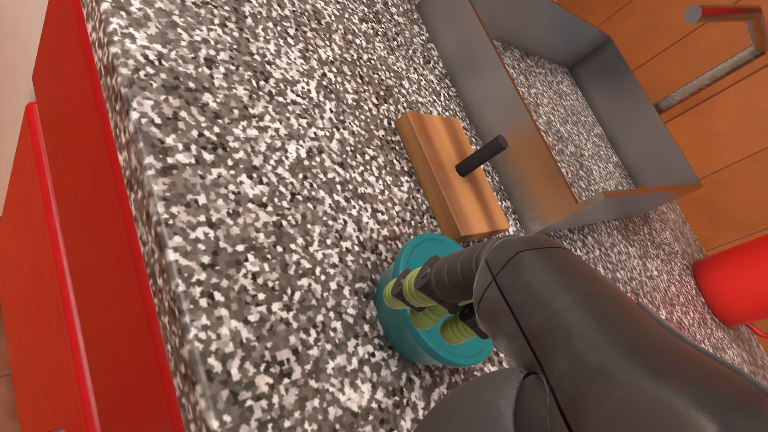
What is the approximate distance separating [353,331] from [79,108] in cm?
32.9

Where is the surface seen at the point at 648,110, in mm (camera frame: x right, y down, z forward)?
(516, -206, 911)

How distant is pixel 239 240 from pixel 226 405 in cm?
10.2

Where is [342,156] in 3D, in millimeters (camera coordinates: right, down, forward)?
(-36, -52, 410)

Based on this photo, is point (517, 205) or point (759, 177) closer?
point (517, 205)

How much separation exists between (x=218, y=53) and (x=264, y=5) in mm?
96

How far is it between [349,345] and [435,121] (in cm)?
26.9

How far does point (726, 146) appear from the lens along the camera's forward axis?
58.79 inches

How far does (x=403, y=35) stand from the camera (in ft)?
1.935

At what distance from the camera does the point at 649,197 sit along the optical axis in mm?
667

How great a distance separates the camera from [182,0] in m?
0.372

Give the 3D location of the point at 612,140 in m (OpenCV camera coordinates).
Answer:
(0.470, -0.155, 0.960)

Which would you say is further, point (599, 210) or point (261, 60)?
point (599, 210)

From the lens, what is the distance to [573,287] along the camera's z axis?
0.105 metres

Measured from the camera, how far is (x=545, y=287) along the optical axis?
0.107 m

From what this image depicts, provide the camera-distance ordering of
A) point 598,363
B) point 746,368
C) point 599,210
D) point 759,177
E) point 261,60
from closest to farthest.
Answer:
1. point 598,363
2. point 261,60
3. point 599,210
4. point 746,368
5. point 759,177

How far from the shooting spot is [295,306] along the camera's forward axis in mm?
311

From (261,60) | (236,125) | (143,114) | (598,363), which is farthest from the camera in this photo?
(261,60)

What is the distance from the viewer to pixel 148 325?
1.125 ft

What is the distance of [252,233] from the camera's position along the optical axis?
12.42 inches

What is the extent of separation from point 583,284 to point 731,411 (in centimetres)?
4.2

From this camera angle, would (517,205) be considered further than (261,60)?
Yes

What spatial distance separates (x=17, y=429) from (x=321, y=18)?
92.8 centimetres
